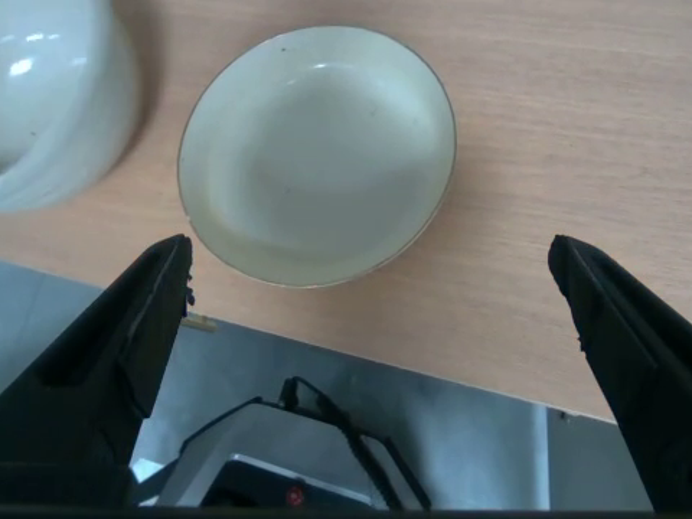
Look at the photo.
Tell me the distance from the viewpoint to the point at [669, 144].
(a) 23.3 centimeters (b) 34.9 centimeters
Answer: a
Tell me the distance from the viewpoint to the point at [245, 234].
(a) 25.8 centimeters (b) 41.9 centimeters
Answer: a
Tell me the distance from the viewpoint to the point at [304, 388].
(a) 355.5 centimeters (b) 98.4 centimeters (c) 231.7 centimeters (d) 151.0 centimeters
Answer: b
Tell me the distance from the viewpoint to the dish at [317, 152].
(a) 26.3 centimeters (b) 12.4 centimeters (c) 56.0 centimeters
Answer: a
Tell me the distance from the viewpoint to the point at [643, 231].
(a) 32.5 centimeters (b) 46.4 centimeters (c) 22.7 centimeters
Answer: c
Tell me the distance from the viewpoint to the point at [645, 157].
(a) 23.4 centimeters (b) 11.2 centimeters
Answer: a
